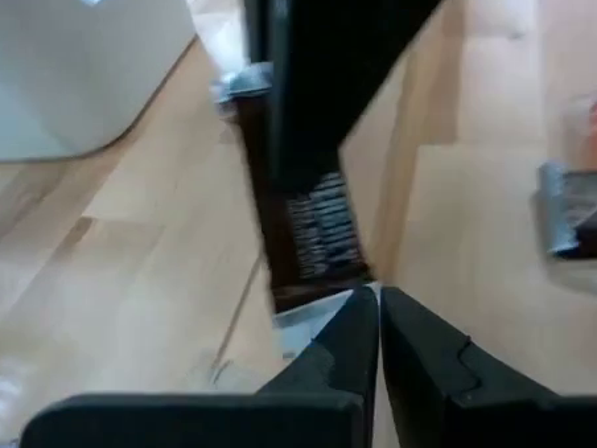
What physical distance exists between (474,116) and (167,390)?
139 mm

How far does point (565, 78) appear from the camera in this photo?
0.517 feet

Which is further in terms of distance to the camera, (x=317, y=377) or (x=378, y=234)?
(x=378, y=234)

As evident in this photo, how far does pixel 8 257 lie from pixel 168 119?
0.088m

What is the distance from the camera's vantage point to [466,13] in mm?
206

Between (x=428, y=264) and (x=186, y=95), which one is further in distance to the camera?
(x=186, y=95)

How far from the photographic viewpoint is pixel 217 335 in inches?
5.01

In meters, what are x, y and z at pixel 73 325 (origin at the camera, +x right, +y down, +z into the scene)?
(-0.072, 0.033, 0.145)

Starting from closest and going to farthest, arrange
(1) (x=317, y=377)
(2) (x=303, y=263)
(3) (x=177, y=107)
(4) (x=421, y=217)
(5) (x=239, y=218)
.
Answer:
(1) (x=317, y=377) → (2) (x=303, y=263) → (4) (x=421, y=217) → (5) (x=239, y=218) → (3) (x=177, y=107)

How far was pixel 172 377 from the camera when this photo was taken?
4.82 inches

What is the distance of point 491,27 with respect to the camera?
193 mm

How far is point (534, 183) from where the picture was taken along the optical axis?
130 mm

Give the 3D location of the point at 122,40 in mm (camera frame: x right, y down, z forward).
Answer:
(-80, -84, 204)

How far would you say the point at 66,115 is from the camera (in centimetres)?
19.3

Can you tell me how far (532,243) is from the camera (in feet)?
0.382

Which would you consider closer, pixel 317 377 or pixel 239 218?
pixel 317 377

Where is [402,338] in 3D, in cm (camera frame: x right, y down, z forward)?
(1.9, 2.1, 7.8)

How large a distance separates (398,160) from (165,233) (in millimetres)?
89

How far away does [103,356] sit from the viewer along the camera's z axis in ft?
0.439

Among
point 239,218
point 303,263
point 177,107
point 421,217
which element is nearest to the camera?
point 303,263

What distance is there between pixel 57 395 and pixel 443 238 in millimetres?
122

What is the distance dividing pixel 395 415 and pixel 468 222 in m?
0.066

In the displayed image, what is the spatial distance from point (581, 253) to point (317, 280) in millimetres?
71
